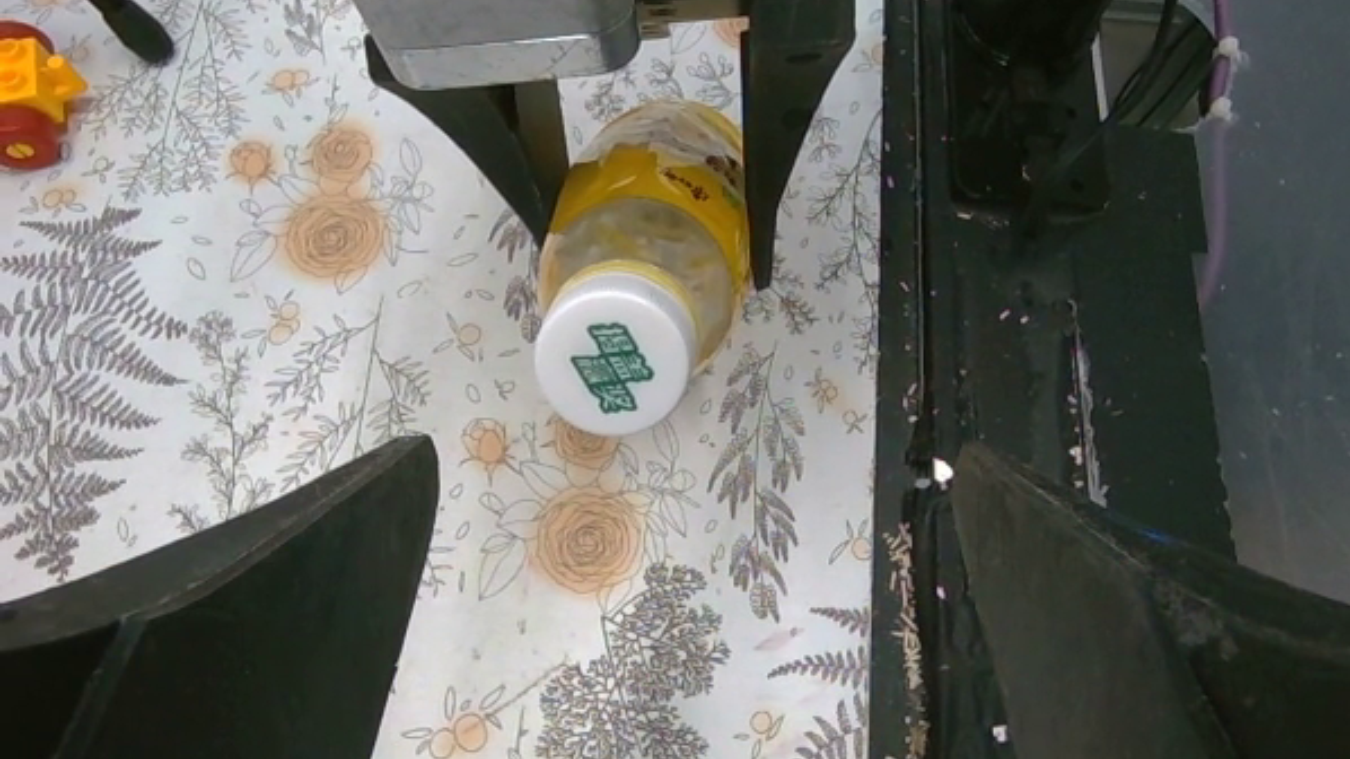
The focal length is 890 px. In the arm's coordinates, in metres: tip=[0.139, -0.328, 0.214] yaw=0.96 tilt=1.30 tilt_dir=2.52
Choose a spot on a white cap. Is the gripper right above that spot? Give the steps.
White cap: pixel (619, 330)
Going straight down, the gripper lands at: (680, 622)
Error right in the image ≈ -0.014 m
Error up in the image ≈ 0.025 m
Image right, in the arm's axes = (cos(yaw), sin(yaw)) = (cos(0.96), sin(0.96)) = (0.574, 0.819)
Image up, in the arm's axes = (-sin(yaw), cos(yaw)) = (-0.819, 0.574)
Move = error right × image right + error up × image up = -0.014 × (0.574, 0.819) + 0.025 × (-0.819, 0.574) = (-0.029, 0.003) m
Goal = tip + move = (0.139, -0.328) + (-0.029, 0.003) = (0.110, -0.325) m
Length of the move = √((-0.029)² + 0.003²) = 0.029 m
Lined up (within 0.02 m)? 0.029 ≥ 0.02, so no
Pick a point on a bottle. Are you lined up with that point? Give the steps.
Bottle: pixel (644, 290)
Going straight down, the gripper lands at: (680, 622)
Error right in the image ≈ -0.010 m
Error up in the image ≈ 0.032 m
Image right, in the arm's axes = (cos(yaw), sin(yaw)) = (cos(0.96), sin(0.96)) = (0.574, 0.819)
Image up, in the arm's axes = (-sin(yaw), cos(yaw)) = (-0.819, 0.574)
Move = error right × image right + error up × image up = -0.010 × (0.574, 0.819) + 0.032 × (-0.819, 0.574) = (-0.032, 0.010) m
Goal = tip + move = (0.139, -0.328) + (-0.032, 0.010) = (0.107, -0.318) m
Length of the move = √((-0.032)² + 0.010²) = 0.034 m
Lined up (within 0.02 m)? 0.034 ≥ 0.02, so no
